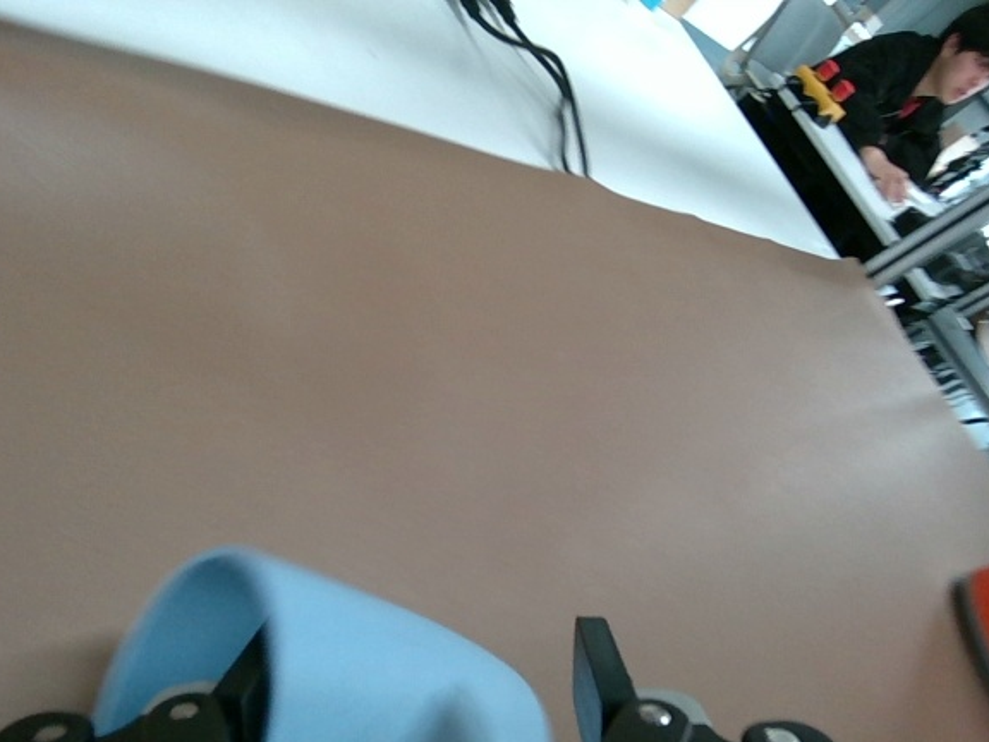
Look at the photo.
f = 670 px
Prompt: Give the depth of the light-blue cup seen at (400,722) relative to the camera. I need it in cm. Digits only.
Response: 15.2

Prompt: Before approaching the light-blue cup seen at (400,722), how far must I move horizontally and vertically to be lined up (cm)?
Response: 0.8 left; 0.6 down

